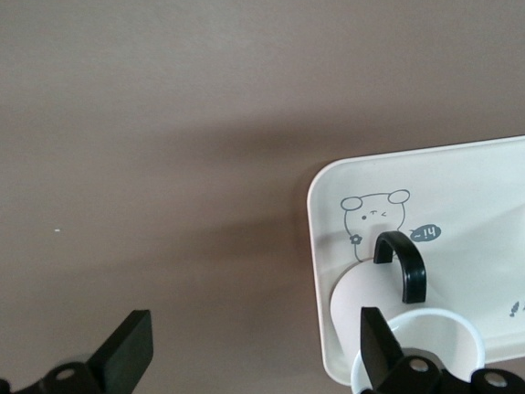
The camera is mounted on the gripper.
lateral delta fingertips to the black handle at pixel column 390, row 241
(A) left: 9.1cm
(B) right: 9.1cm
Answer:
(B) right: 9.1cm
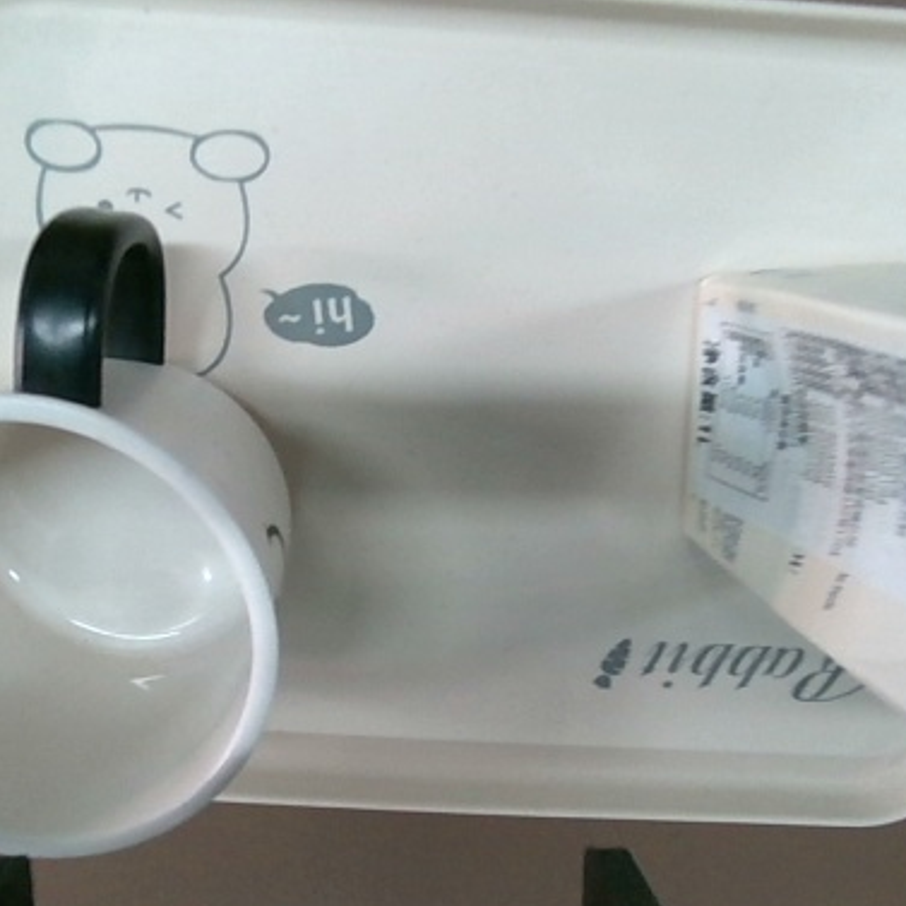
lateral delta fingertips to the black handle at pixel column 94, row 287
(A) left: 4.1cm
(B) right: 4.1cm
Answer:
(A) left: 4.1cm
